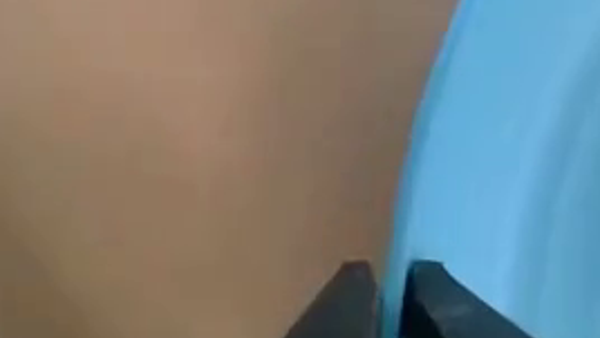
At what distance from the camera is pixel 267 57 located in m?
0.129

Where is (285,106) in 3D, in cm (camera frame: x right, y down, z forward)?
(-0.2, -1.1, 13.0)

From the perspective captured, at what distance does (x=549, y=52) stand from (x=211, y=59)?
5.7 cm

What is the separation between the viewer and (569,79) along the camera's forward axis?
0.117 meters

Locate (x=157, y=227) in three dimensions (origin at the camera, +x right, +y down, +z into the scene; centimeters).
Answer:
(-2.6, 1.1, 13.5)

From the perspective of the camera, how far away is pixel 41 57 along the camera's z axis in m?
0.130

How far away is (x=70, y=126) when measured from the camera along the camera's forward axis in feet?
0.434

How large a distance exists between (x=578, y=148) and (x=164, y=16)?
74 millimetres

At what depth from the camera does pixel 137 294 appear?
5.38 inches

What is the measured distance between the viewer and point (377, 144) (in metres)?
0.129

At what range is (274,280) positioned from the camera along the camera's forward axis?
0.135 meters

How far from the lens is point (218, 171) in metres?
0.133

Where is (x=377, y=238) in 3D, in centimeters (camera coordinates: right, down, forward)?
(1.4, 1.3, 13.2)

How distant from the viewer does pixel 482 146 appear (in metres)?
0.115

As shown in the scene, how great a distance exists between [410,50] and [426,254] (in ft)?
0.120

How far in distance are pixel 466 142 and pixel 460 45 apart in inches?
0.59
